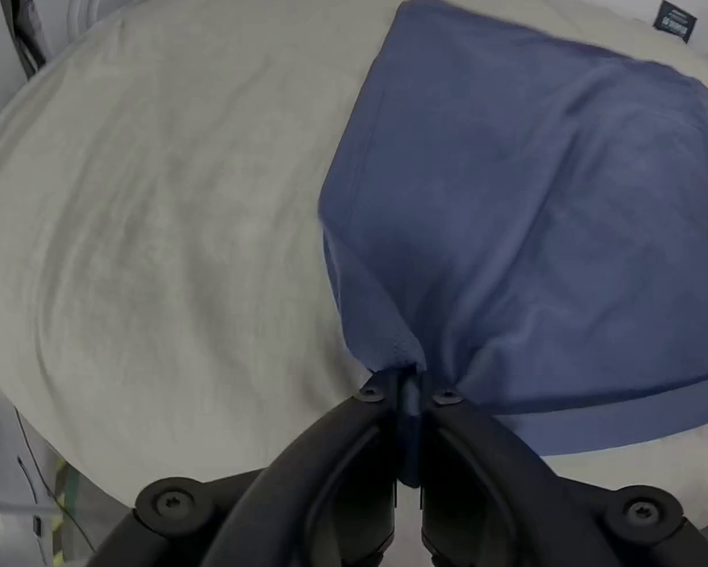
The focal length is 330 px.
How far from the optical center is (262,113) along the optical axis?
0.761ft

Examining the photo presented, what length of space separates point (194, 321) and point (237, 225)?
61mm

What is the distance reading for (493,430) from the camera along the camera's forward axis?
7.1cm

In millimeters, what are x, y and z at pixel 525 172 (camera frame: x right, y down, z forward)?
(113, -72, 187)

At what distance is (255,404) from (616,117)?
36.4 centimetres

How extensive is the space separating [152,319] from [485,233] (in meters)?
0.193

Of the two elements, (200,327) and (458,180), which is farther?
(458,180)

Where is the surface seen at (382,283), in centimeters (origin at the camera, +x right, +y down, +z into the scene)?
(1.4, 0.0, 16.6)

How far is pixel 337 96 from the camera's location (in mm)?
236

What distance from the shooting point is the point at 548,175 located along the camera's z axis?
184mm

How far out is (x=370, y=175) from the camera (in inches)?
7.77

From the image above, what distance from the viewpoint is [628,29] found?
1.318 ft

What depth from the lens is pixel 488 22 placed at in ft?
0.965

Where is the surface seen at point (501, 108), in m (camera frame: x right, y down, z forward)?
(0.117, -0.140, 0.218)

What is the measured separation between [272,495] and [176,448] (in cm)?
11.9

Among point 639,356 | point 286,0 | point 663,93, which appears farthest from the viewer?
point 286,0

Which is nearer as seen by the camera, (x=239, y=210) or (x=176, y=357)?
(x=176, y=357)

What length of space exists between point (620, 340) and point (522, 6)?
0.589 m

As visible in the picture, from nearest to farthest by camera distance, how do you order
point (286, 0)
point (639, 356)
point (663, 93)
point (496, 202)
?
point (639, 356) → point (496, 202) → point (663, 93) → point (286, 0)

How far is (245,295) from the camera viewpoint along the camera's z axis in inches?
6.61

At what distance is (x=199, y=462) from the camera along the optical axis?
0.447 ft

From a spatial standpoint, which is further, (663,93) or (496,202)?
(663,93)

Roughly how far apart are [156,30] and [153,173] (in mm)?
388
